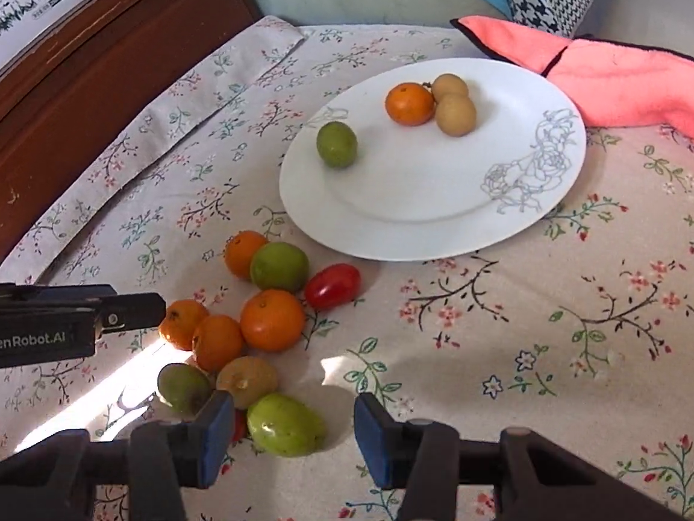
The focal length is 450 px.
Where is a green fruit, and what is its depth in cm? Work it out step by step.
Location: (284, 428)
Opposite edges: (248, 410), (321, 443)
Apparent size = sqrt((321 - 248)^2 + (443 - 410)^2) = 80 px
True size ≈ 3.7 cm
Depth = focal length * true size / apparent size = 450 * 3.7 / 80 = 20.8 cm
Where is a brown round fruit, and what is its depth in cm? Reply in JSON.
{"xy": [455, 115], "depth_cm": 25.5}
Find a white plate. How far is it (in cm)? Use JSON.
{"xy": [422, 194], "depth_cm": 25.3}
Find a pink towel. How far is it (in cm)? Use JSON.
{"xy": [619, 85], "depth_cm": 20.1}
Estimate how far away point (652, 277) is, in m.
0.168
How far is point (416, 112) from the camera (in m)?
0.278
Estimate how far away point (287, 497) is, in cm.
19.2
